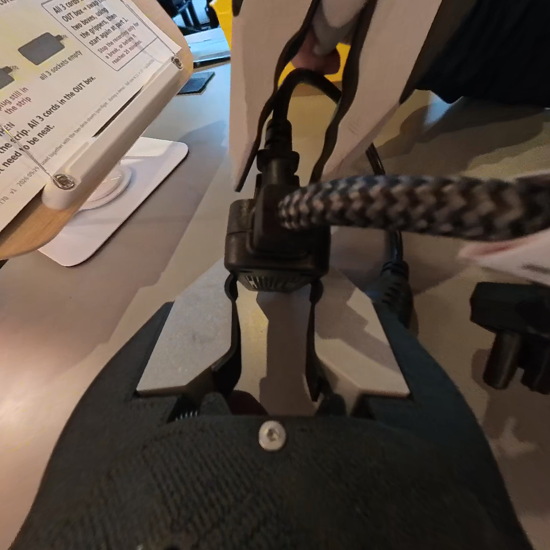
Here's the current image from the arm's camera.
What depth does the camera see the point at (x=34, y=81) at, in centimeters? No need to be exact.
Depth: 18 cm.
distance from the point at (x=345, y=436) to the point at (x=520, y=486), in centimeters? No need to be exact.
Estimated: 14 cm.
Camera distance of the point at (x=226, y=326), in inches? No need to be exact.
Around 3 in.
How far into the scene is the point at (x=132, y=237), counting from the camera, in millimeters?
Close to 268 mm.
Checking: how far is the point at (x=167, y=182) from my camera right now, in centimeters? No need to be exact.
Estimated at 31 cm.
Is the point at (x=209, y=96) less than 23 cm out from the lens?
nope
